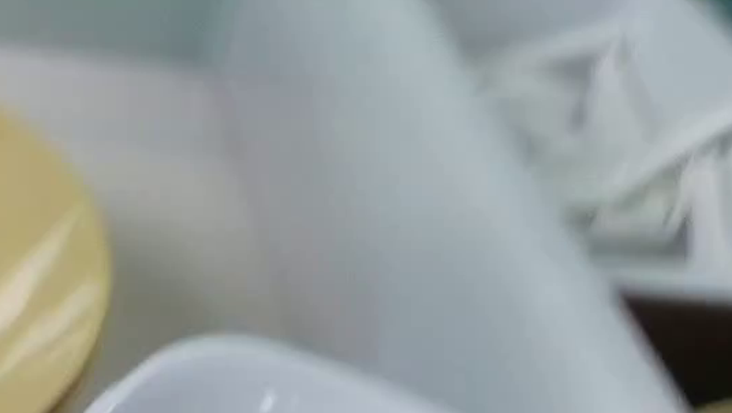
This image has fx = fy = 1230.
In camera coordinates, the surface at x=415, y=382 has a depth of 40 cm.
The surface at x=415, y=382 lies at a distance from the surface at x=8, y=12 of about 33 cm.
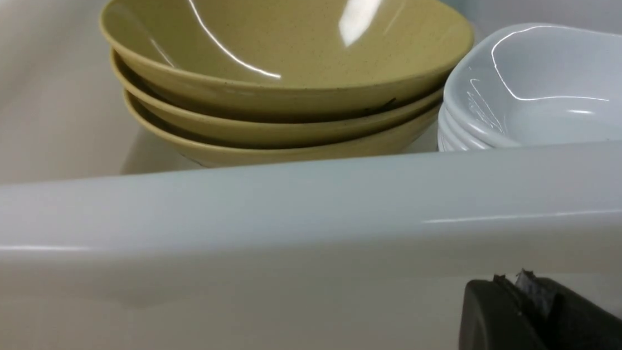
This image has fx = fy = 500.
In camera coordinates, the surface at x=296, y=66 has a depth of 39 cm.
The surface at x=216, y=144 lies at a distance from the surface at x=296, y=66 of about 15 cm.
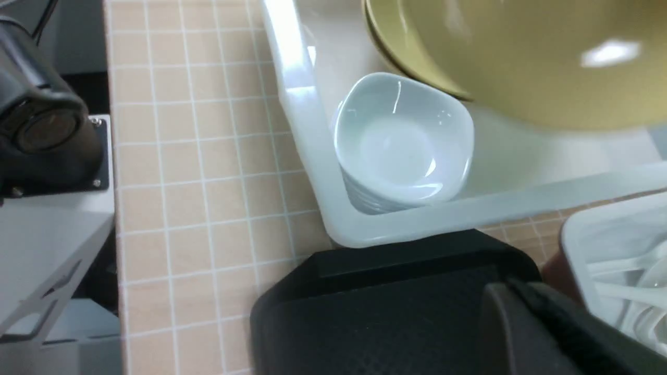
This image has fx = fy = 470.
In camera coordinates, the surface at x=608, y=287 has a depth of 52 cm.
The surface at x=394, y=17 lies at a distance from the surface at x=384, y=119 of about 12 cm.
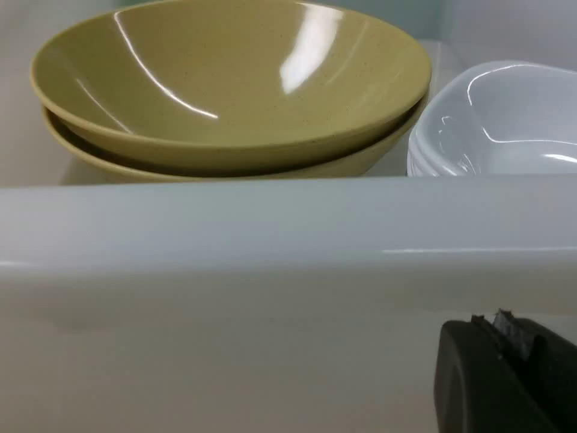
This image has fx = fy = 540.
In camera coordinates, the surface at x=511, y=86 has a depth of 25 cm.
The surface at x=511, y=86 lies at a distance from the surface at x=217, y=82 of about 21 cm.
